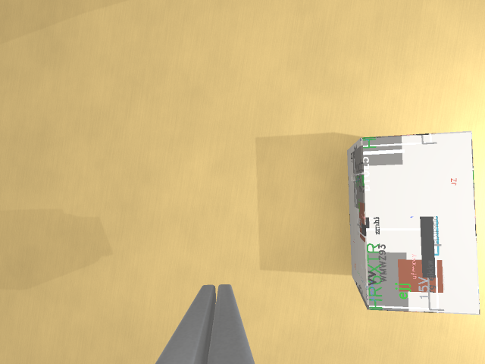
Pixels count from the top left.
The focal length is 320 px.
[INFO] required lateral move for the box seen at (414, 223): right
[INFO] the box forward distance from tips along the gripper's pointing direction (inches): 2.3
